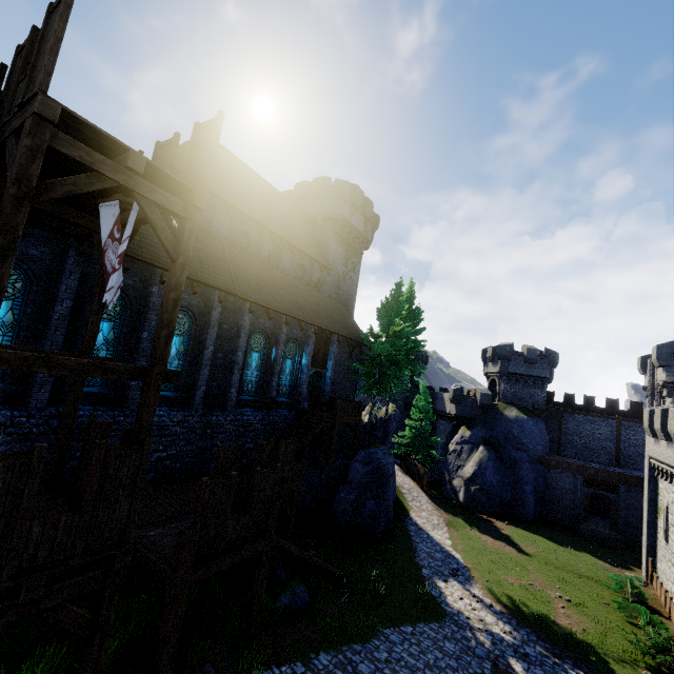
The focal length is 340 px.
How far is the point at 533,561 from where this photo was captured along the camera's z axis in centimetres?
2336

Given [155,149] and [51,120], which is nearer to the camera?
[51,120]

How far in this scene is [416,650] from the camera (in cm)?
1301

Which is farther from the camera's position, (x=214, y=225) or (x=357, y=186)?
(x=357, y=186)

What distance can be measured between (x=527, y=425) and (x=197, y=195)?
125ft

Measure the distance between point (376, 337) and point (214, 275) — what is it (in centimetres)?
1486

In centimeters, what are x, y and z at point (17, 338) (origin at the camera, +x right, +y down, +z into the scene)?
(-1029, 5, 1085)

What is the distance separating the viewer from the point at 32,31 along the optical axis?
6.81 meters

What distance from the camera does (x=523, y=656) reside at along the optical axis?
14.3m

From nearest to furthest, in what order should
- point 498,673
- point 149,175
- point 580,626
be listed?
1. point 149,175
2. point 498,673
3. point 580,626

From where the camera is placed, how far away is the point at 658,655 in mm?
14484

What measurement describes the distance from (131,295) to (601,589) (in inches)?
1228

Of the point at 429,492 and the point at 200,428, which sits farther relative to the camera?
the point at 429,492

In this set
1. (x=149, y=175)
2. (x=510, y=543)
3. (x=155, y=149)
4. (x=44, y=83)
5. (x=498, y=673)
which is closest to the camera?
(x=44, y=83)

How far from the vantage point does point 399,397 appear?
5406cm

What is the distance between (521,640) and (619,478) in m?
22.7

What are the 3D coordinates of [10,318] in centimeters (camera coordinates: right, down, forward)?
(-1041, -59, 1073)

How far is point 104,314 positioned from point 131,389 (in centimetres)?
307

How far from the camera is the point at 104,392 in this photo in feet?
42.3

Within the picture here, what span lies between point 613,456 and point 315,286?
36.5 metres

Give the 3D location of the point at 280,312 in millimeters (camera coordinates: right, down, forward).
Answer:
(-3378, -1484, 20203)

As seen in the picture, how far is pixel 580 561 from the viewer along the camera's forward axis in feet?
77.8

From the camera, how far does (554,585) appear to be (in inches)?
816
